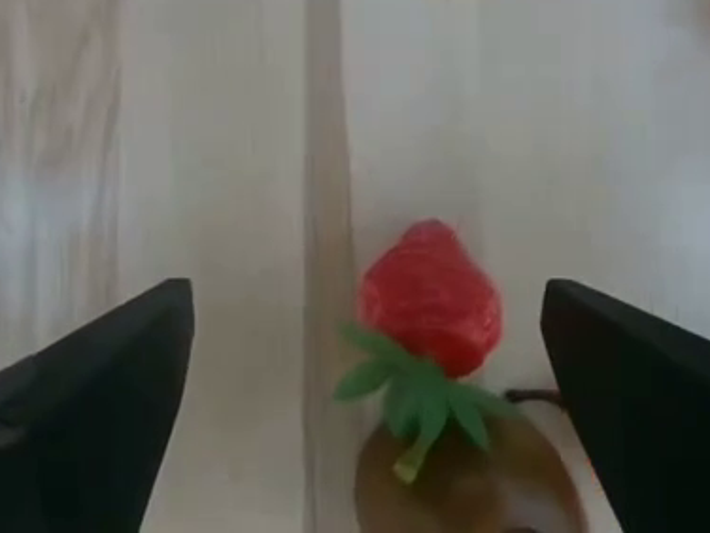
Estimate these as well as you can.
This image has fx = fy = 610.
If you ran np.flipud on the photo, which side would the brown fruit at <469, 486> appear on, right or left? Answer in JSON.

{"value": "right"}

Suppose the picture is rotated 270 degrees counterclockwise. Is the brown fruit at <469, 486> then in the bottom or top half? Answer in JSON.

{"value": "bottom"}

